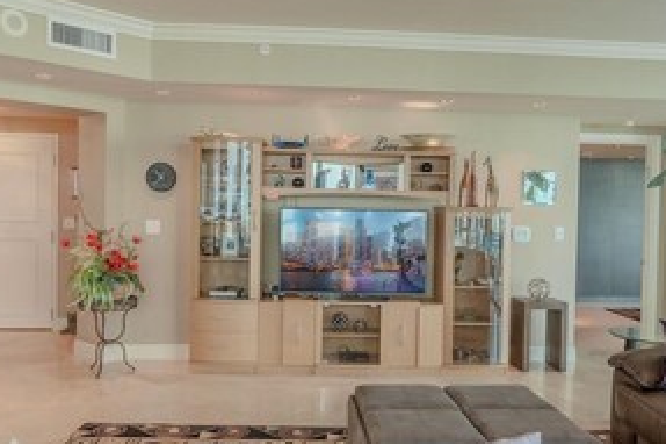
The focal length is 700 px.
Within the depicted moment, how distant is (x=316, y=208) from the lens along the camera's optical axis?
6.23m

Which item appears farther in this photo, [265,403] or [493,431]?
[265,403]

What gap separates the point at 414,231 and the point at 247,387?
201 cm

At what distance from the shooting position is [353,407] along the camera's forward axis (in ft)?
10.9

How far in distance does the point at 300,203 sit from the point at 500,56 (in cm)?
212

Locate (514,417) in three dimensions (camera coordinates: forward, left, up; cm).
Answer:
(302, -79, -85)

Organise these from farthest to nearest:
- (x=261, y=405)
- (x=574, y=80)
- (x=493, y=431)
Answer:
1. (x=574, y=80)
2. (x=261, y=405)
3. (x=493, y=431)

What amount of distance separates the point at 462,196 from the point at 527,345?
1.42m

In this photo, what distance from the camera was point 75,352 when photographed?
20.4 feet

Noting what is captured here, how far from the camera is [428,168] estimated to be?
248 inches

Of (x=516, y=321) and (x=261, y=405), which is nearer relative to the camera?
(x=261, y=405)

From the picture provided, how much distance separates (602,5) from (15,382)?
498cm

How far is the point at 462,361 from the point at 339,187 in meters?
1.90

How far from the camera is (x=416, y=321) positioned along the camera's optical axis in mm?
6002

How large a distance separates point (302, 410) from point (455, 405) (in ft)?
5.46

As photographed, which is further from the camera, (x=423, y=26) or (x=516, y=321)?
(x=516, y=321)

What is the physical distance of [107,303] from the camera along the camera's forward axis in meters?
5.49

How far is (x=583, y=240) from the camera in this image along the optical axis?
10.8m

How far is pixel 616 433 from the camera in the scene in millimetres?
3806

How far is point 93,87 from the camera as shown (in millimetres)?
5683

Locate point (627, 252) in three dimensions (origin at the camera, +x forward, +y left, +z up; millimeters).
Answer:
(10796, -4559, -477)

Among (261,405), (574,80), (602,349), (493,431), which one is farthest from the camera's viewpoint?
(602,349)

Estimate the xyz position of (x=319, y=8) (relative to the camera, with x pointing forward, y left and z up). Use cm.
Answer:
(484, 9, 145)
